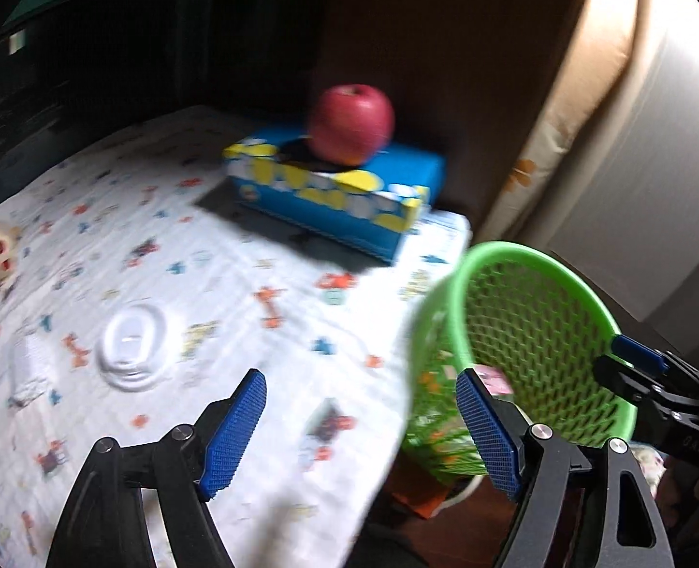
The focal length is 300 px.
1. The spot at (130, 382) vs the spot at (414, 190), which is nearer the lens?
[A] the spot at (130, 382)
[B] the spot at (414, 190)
A
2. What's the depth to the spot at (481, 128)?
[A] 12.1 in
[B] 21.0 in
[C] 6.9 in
A
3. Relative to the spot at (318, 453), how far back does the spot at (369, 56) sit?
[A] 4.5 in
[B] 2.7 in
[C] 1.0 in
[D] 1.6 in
A
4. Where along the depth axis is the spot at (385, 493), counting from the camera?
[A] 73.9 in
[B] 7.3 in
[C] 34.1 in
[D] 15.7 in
D
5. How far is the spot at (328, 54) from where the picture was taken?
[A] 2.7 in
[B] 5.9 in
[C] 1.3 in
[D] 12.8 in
D
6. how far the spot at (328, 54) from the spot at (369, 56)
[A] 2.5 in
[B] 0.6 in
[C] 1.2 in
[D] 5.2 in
A
